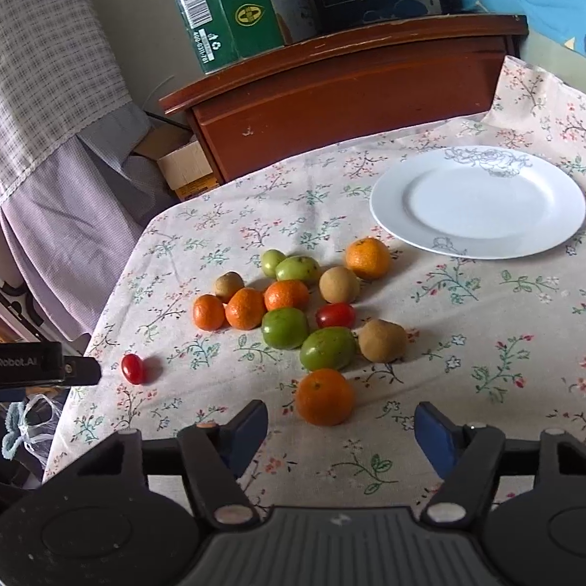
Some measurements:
For the white plate at x=466, y=201, the stationary target, which direction must the green box at x=229, y=30 be moved horizontally in the image? Format: JSON Answer: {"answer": "right"}
When the orange at x=324, y=394 is moved to the white plate at x=466, y=201, does it go right or left in the photo? Format: JSON Answer: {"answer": "right"}
To get to the orange at x=324, y=394, which way along the depth axis does the white plate at x=466, y=201 move, closer to the camera or farther from it? Format: JSON Answer: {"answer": "closer"}
From the camera's view, does the tomato at x=334, y=315 sit to the right or to the left of the white plate at x=466, y=201? Format: JSON Answer: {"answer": "left"}
In terms of width, is the orange at x=324, y=394 smaller than 3 in? Format: JSON Answer: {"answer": true}
